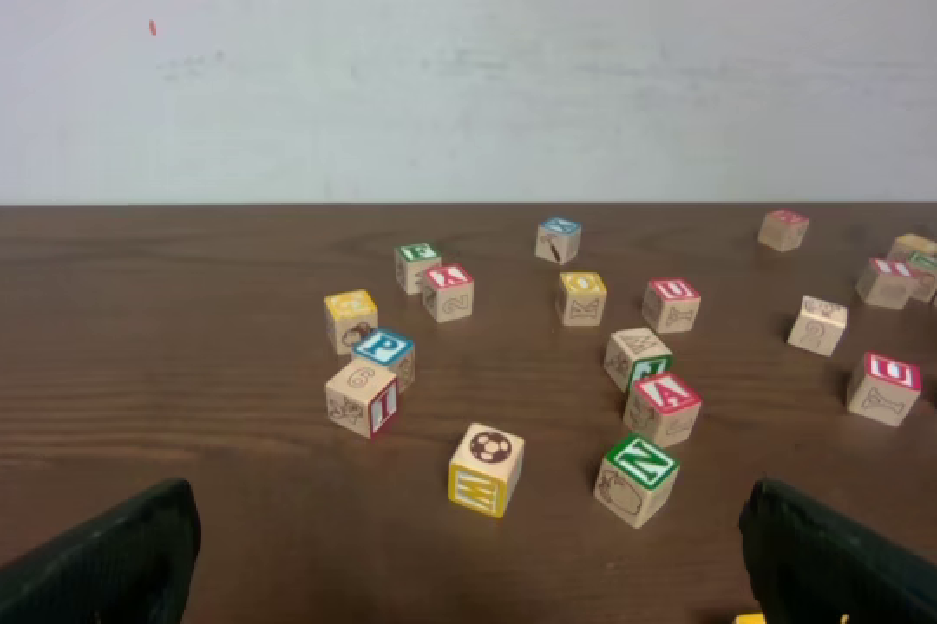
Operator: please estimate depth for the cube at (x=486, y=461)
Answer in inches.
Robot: About 10.9 inches.
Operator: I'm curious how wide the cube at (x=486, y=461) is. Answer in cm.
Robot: About 3.4 centimetres.
